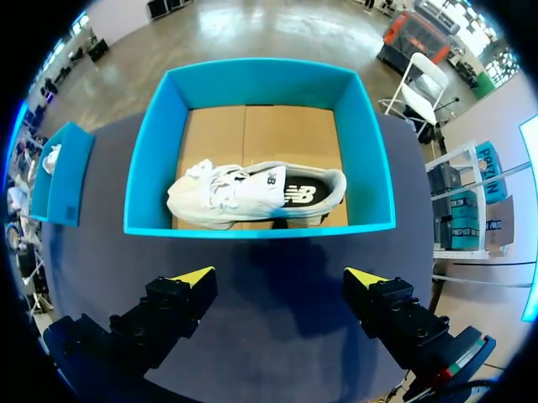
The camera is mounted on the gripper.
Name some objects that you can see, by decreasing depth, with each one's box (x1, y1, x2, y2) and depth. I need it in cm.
- brown cardboard box: [177, 106, 348, 229]; 34.5 cm
- white sneaker: [166, 160, 346, 229]; 23.5 cm
- blue box: [124, 59, 396, 239]; 23.5 cm

